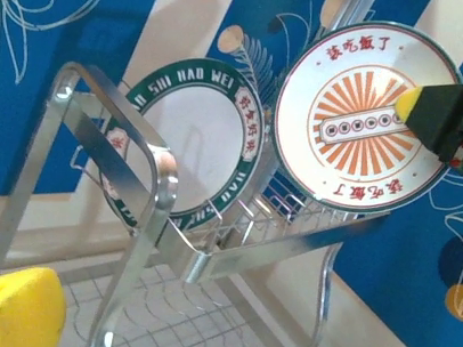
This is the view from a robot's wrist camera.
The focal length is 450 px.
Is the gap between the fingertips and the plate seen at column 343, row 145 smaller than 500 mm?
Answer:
Yes
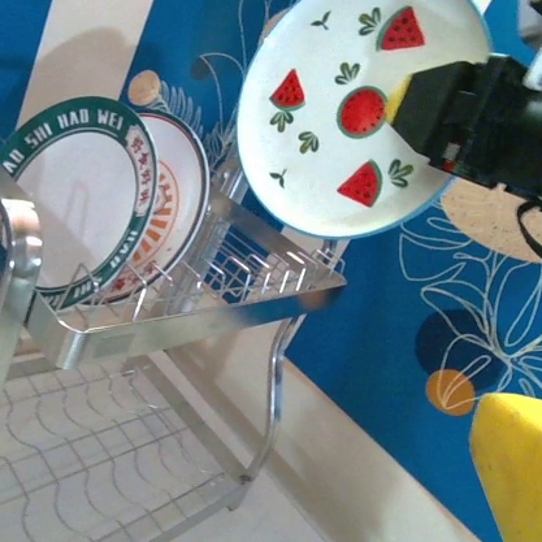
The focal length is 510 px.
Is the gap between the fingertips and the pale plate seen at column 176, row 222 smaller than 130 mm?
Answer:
No
